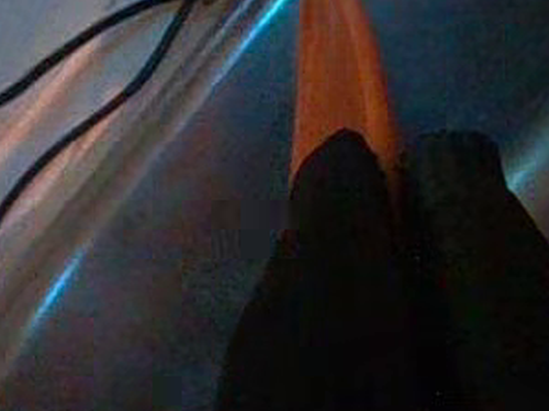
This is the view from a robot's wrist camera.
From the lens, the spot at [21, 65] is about 40.4 cm away.
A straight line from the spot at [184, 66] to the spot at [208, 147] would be 4.3 cm long.
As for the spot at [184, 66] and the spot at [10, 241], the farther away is the spot at [10, 241].
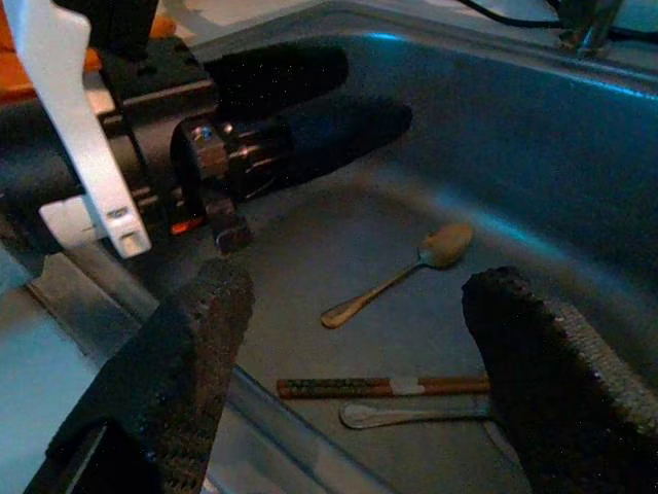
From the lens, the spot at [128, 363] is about 6.3 cm away.
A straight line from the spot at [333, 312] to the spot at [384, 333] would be 5.0 cm long.
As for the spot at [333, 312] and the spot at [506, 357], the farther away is the spot at [333, 312].
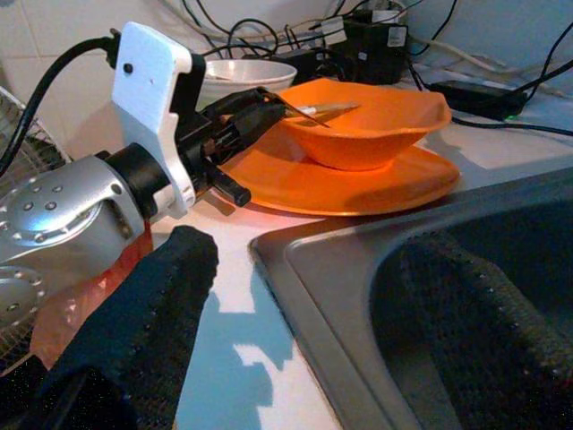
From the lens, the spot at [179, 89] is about 20.1 cm away.
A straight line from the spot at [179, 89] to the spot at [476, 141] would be 40.1 cm long.
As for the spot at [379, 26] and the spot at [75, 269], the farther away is the spot at [379, 26].
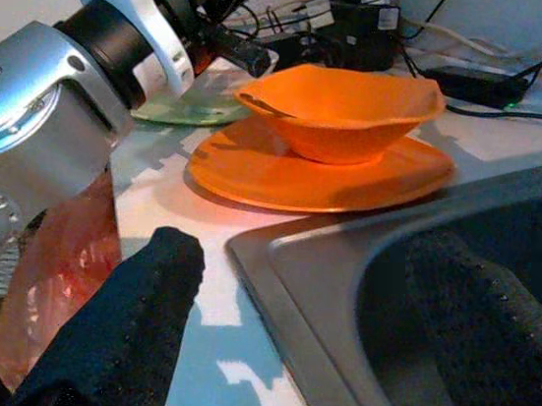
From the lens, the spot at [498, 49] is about 56.5 cm away.
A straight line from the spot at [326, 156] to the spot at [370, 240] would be 10.5 cm long.
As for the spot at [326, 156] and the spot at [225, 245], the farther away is the spot at [326, 156].
